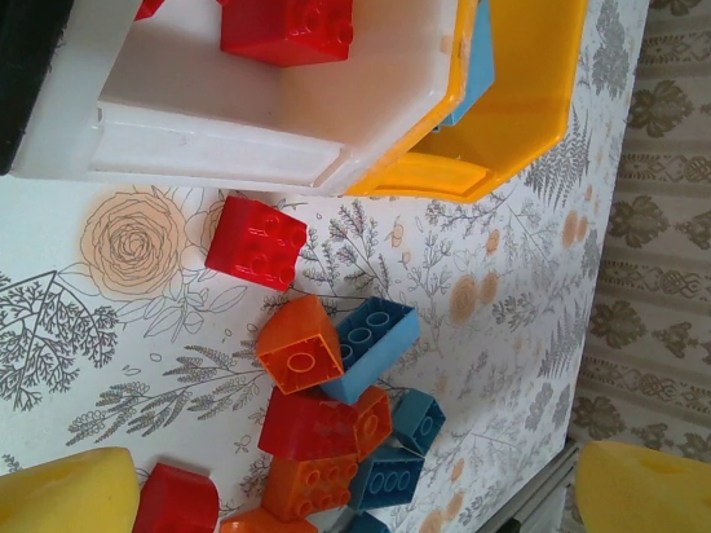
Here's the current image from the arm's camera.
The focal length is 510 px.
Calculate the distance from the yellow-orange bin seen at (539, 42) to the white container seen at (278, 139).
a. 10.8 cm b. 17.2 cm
b
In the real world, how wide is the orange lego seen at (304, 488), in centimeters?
2.7 cm
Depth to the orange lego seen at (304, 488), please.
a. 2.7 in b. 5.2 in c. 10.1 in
c
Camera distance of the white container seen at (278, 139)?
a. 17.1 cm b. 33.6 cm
a
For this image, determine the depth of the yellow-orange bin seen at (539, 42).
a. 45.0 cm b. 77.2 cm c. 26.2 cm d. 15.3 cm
c
